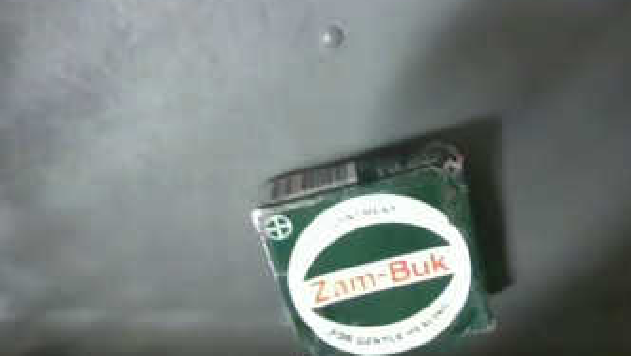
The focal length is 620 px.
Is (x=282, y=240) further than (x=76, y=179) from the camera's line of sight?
No

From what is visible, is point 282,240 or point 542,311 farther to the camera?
point 542,311

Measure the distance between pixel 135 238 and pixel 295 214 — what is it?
0.063 m

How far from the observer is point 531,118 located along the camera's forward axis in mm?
197

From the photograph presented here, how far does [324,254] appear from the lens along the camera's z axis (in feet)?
0.611

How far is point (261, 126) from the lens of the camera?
0.653 ft

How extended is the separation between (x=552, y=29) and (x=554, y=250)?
7.8 cm

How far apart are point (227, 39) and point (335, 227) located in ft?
0.214

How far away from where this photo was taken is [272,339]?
22.1 centimetres

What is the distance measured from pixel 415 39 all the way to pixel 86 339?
0.504ft

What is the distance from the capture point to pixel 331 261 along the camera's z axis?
0.187 m

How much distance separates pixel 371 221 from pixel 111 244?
0.091 metres

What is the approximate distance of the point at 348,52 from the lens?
0.191m

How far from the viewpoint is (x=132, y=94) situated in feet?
0.644

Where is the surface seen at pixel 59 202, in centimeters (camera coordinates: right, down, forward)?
(-8.2, 0.8, 21.0)

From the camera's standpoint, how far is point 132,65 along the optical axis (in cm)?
19.3

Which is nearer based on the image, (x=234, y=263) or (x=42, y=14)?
(x=42, y=14)

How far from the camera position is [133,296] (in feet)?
0.725

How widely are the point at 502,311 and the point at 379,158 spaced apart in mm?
77

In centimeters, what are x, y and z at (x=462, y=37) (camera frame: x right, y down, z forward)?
(4.6, -4.4, 18.8)

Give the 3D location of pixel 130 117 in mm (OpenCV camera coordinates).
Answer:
(-57, -19, 199)
